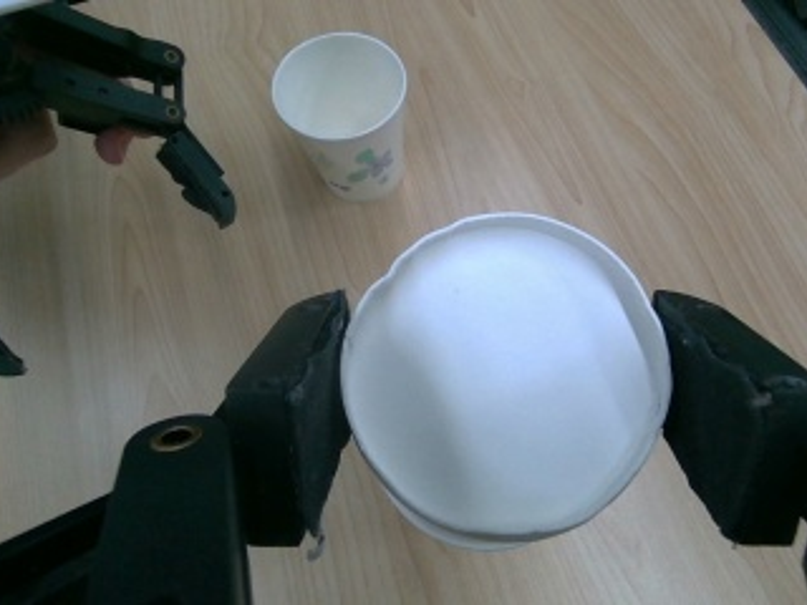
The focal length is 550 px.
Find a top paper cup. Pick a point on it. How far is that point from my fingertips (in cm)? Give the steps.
Where the fingertips would meet: pixel (498, 334), depth ≈ 11.2 cm
Top paper cup: pixel (505, 374), depth ≈ 8.4 cm
Ahead = object depth − fingertip depth = 8.4 − 11.2 = -2.8 cm
Right of the fingertips ≈ -0.1 cm
Down from the fingertips ≈ 0.4 cm
Total distance = √(ahead² + right² + down²) = √((-2.8)² + (-0.1)² + 0.4²) = 2.8 cm
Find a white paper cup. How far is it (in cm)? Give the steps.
Location: (339, 84)
Edges: (339, 34), (339, 195)
Size in the image = 195 − 34 = 161 px
Real size ≈ 9.2 cm
Distance = focal length × real size / size in the image = 550 × 9.2 / 161 = 31.4 cm
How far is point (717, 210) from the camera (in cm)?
35.2
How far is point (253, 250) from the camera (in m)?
0.349
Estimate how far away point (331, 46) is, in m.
0.309
